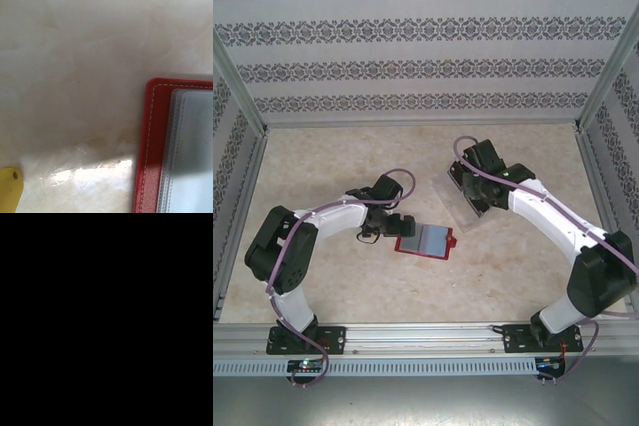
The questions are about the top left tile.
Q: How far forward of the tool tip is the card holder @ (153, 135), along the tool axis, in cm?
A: 1.5 cm.
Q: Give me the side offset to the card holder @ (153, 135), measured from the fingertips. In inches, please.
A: Should be 0.7 in to the right.
